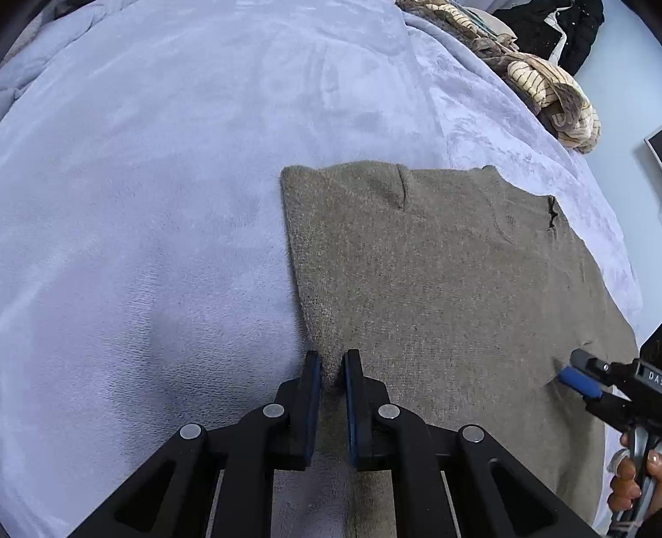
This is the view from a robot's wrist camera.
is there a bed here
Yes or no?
yes

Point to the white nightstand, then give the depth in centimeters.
The camera can't see the white nightstand from here.

